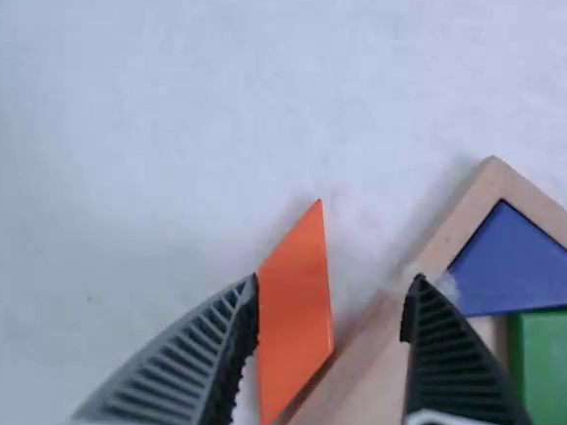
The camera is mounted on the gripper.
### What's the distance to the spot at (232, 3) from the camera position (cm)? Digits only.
15.8

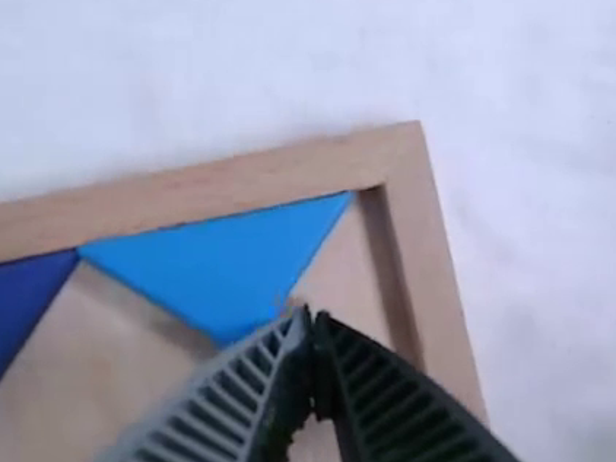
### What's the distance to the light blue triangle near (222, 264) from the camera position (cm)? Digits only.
11.8

